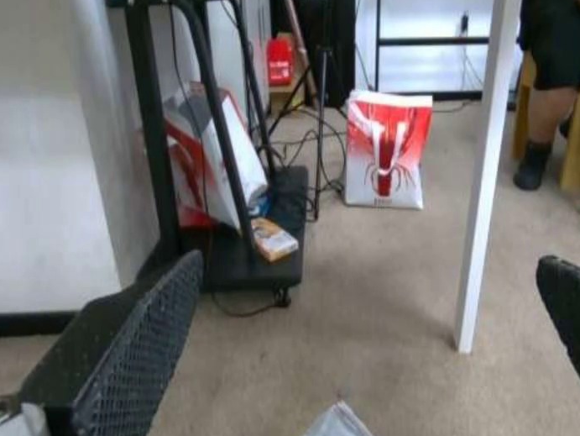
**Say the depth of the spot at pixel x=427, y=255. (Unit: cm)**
About 119.6 cm

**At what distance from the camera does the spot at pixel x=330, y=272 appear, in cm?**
About 116.5 cm

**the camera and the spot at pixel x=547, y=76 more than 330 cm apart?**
No

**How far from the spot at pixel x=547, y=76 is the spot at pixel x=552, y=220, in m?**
About 0.388 m

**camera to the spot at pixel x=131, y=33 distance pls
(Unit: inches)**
About 36.5 in

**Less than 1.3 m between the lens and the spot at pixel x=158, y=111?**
Yes

